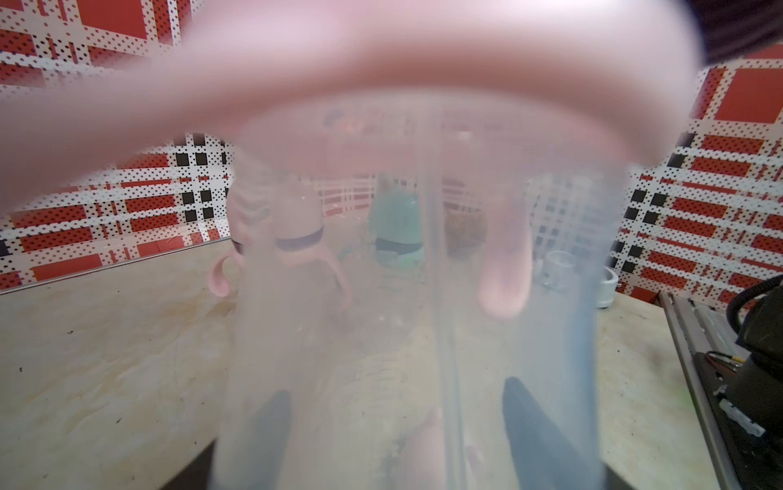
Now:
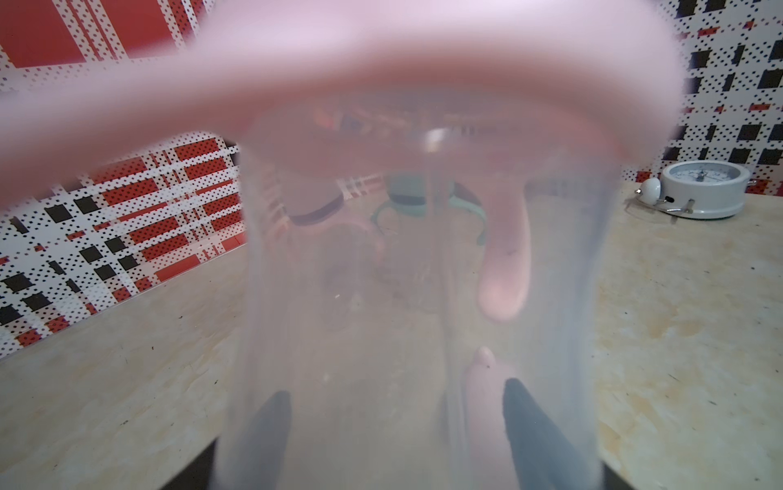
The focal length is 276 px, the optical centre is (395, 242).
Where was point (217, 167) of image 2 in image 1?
[157, 163]
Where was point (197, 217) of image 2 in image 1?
[114, 212]
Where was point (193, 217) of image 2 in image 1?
[109, 211]
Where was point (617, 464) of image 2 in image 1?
out of view
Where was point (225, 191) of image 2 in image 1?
[158, 190]
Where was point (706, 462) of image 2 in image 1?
out of view
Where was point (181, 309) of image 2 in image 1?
[71, 322]
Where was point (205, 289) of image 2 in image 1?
[111, 300]
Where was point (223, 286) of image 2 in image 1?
[137, 300]
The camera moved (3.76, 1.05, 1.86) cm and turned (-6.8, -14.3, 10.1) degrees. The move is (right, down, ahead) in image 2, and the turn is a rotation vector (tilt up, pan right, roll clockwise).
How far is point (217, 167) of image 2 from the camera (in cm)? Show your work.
In image 1: (157, 163)
Lens distortion: small
Corrected for the turn = (157, 163) rotated by (6.8, 14.3, -10.1) degrees = (242, 175)
Shift in x = 242 − 217 = 25 px
Pixels from centre = 242 − 395 = -153 px
Depth = (focal length × move right − pixels from centre × move ahead) ÷ shift = (276 × 3.76 − (-153) × 1.86) ÷ 25 = (1037.76 − (-284.58)) ÷ 25 = 1322.34 ÷ 25 = 52.9 cm
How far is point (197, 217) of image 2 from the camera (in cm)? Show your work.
In image 1: (114, 212)
Lens distortion: small
Corrected for the turn = (114, 212) rotated by (6.8, 14.3, -10.1) degrees = (223, 223)
Shift in x = 223 − 197 = 26 px
Pixels from centre = 223 − 395 = -172 px
Depth = (focal length × move right − pixels from centre × move ahead) ÷ shift = (276 × 3.76 − (-172) × 1.86) ÷ 26 = (1037.76 − (-319.92)) ÷ 26 = 1357.68 ÷ 26 = 52.2 cm
